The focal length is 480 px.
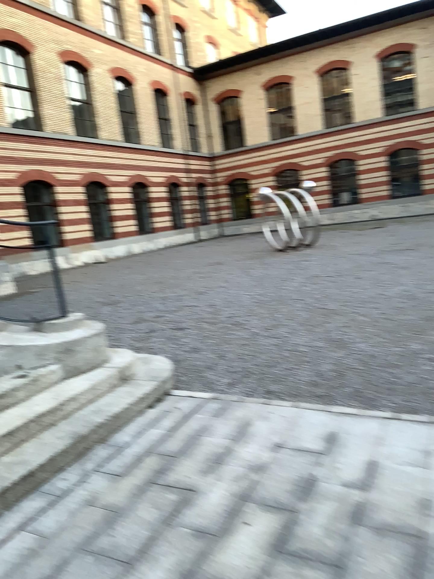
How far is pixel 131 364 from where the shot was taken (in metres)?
4.31

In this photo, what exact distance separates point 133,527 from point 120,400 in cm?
141

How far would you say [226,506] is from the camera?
8.31ft

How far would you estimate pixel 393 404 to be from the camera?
3.58 meters

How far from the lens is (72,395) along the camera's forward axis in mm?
3623

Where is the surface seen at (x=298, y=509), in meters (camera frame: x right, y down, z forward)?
(0.42, 1.15, 2.45)

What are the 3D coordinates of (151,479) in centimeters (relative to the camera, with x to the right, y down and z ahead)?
(-39, 118, 288)

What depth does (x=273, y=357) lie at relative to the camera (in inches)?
192

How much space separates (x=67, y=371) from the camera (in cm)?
397

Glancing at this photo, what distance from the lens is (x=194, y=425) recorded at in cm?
352

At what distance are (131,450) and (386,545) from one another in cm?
172

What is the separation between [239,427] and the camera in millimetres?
3420

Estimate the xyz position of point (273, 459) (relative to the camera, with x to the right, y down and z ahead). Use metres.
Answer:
(0.35, 1.08, 2.96)

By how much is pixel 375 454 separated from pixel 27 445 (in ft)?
7.25

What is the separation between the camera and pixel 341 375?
4.27 m

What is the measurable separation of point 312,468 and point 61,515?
1.43 meters
